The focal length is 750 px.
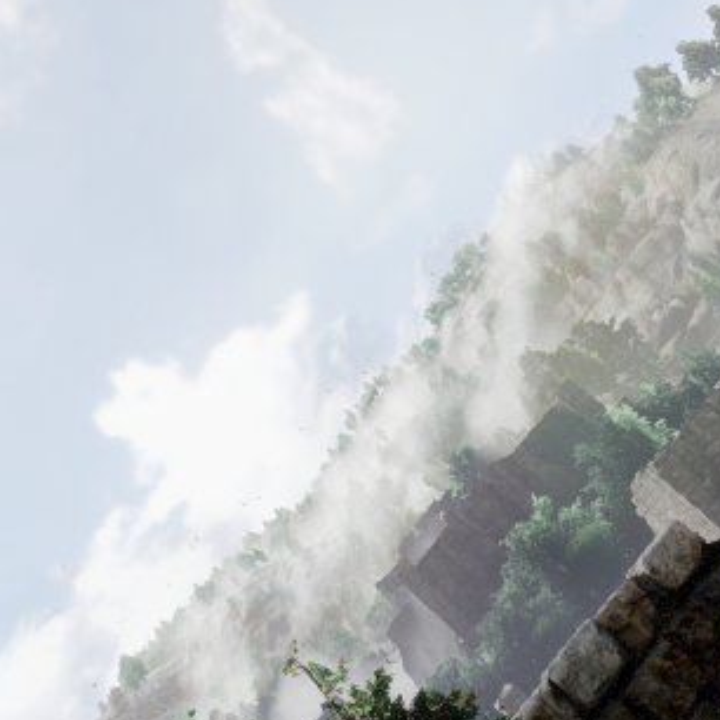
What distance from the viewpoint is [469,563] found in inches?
2190

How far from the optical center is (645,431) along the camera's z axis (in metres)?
46.9

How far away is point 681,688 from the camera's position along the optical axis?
23.1 ft

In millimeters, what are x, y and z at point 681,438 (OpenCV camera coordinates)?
(13763, 3024, 34878)

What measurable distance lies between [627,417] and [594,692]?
42623mm

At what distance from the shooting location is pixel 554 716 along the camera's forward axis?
699 cm

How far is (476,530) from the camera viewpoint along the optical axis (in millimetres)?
55811

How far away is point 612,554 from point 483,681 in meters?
9.95

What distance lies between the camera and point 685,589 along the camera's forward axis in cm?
727

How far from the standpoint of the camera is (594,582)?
152 ft

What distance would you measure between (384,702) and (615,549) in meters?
35.0

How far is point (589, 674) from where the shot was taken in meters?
7.06

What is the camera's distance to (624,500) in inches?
1892

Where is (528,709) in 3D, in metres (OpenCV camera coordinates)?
(1.37, 2.85, 7.02)

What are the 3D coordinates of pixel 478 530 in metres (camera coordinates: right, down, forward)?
(7.99, 11.26, 55.79)
